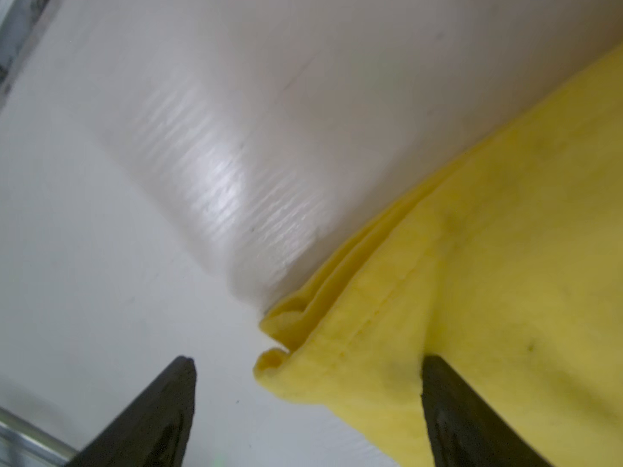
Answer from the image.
| the cloth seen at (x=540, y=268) distance from fingertips (centimeters) | 8.2 |
